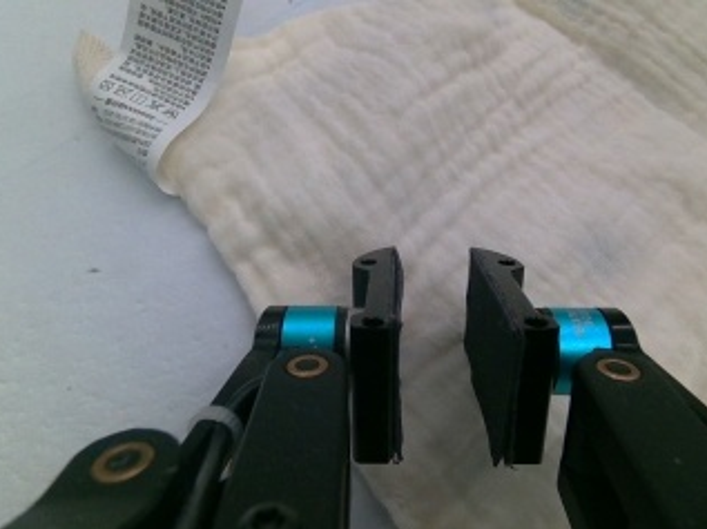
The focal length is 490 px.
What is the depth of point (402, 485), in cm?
9.7
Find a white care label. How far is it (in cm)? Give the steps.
Pixel: (163, 77)
Edges: (120, 45), (210, 95)
Apparent span = sqrt((210 - 120)**2 + (95 - 45)**2) = 103 px
True span ~ 3.2 cm
Depth = focal length * true span / apparent span = 490 * 3.2 / 103 = 15.2 cm
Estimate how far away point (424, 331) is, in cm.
11.2
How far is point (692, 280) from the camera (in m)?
0.123
